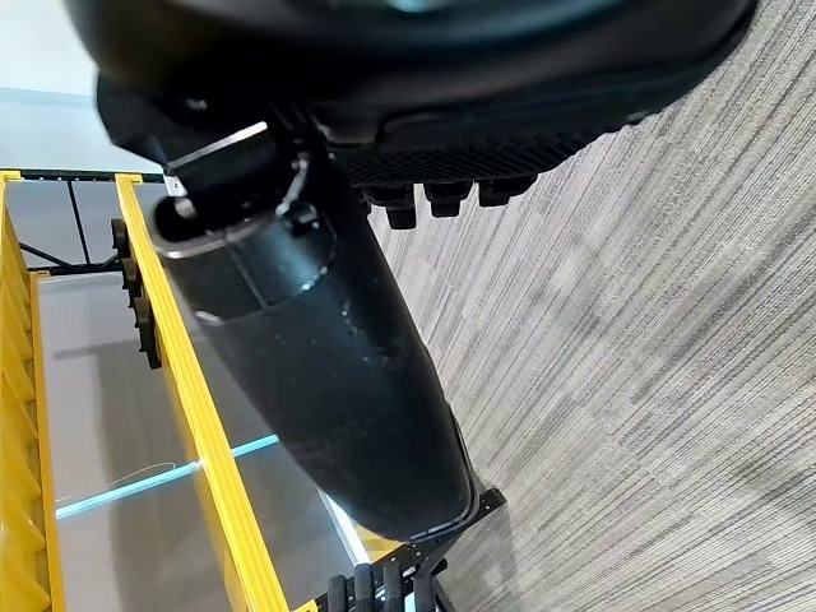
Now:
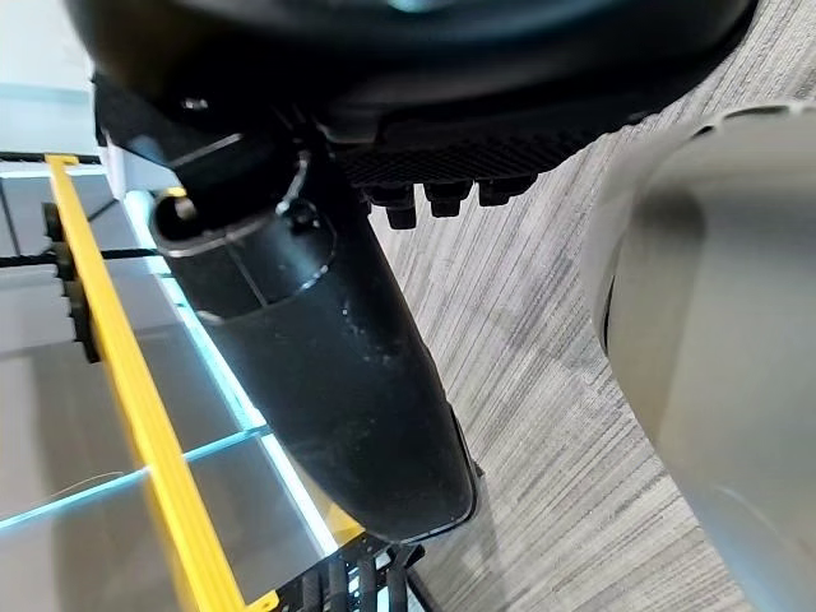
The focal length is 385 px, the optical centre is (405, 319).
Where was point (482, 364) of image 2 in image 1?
[509, 400]
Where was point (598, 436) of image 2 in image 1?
[617, 483]
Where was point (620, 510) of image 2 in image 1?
[634, 553]
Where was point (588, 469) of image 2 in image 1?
[606, 512]
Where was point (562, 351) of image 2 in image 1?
[587, 400]
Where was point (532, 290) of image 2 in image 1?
[560, 339]
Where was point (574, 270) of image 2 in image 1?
[602, 327]
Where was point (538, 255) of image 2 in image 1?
[568, 308]
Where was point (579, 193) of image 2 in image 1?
[610, 257]
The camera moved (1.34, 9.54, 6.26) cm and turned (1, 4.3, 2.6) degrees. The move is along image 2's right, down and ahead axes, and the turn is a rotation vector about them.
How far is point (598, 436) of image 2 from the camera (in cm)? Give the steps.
Match in image 1: (617, 483)
Lens distortion: small
With the camera's turn undone = (617, 483) rotated by (-1, -4.3, -2.6) degrees = (589, 476)
Parallax in y = 476 − 436 = 40 px
Pixels from centre = 476 − 319 = 157 px
Depth = (focal length × move down − pixels from centre × move ahead) ÷ parallax = (385 × 9.54 − 157 × 6.26) ÷ 40 = (3672.9 − 982.82) ÷ 40 = 2690.08 ÷ 40 = 67.3 cm
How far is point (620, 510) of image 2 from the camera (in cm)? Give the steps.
Match in image 1: (634, 553)
Lens distortion: small
With the camera's turn undone = (634, 553) rotated by (-1, -4.3, -2.6) degrees = (609, 543)
Parallax in y = 543 − 510 = 33 px
Pixels from centre = 543 − 319 = 224 px
Depth = (focal length × move down − pixels from centre × move ahead) ÷ parallax = (385 × 9.54 − 224 × 6.26) ÷ 33 = (3672.9 − 1402.24) ÷ 33 = 2270.66 ÷ 33 = 68.8 cm
